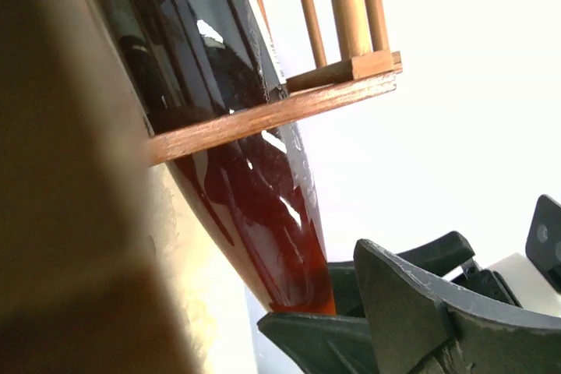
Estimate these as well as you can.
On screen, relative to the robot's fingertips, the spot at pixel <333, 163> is higher.
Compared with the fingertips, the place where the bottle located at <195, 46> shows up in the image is higher.
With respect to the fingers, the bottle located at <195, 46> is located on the left.
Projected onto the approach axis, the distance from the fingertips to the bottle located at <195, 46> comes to 3.8 centimetres.
